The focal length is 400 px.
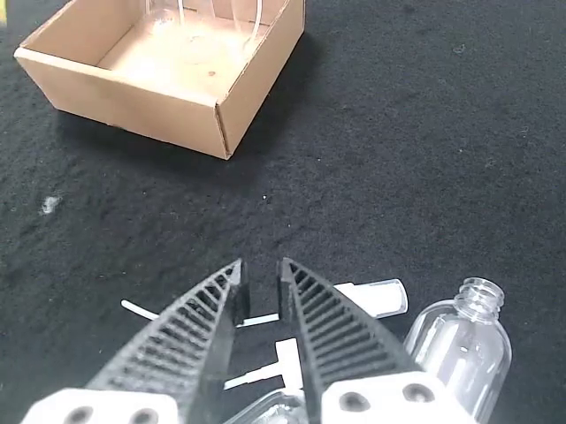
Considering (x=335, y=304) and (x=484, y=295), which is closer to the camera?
(x=335, y=304)

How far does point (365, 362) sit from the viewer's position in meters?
0.089

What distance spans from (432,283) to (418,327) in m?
0.043

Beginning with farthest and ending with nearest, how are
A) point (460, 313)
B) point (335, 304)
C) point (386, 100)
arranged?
point (386, 100) > point (460, 313) > point (335, 304)

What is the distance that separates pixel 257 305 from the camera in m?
0.223

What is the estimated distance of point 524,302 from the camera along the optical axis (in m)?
0.214

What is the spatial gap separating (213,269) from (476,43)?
0.264m

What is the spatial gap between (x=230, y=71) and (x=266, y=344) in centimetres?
20.9

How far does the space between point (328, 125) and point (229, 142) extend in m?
0.071

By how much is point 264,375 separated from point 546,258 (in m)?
0.168

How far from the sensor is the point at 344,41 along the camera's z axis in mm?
323

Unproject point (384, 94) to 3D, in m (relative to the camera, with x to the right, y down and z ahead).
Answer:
(0.078, -0.082, 0.293)

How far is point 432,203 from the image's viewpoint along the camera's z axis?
24.6 centimetres

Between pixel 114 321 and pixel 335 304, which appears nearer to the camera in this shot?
pixel 335 304

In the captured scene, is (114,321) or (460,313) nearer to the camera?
(460,313)

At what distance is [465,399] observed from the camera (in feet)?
0.528

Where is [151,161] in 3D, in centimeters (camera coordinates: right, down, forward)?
(-8.6, -3.1, 27.5)

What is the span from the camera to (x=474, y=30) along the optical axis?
0.320m

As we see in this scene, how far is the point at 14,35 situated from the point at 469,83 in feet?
1.250

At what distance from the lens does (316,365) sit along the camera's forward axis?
8.9 centimetres

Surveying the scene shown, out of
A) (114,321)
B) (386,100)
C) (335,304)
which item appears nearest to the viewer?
(335,304)

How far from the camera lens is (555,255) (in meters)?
0.225

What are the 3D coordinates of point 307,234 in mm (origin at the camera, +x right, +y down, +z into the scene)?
(18, 17, 242)
